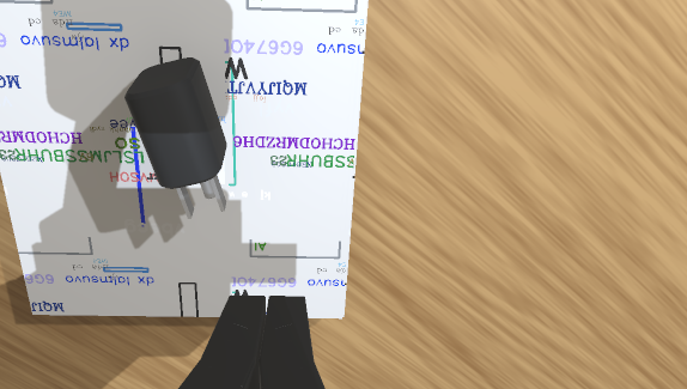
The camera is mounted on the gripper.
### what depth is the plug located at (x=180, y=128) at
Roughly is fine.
20 cm

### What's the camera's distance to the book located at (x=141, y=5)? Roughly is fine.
21 cm

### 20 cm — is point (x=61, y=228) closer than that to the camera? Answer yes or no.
No

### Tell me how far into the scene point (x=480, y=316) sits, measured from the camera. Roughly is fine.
30 cm

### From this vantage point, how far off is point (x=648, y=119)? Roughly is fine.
26 cm

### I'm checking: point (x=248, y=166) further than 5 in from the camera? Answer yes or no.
Yes

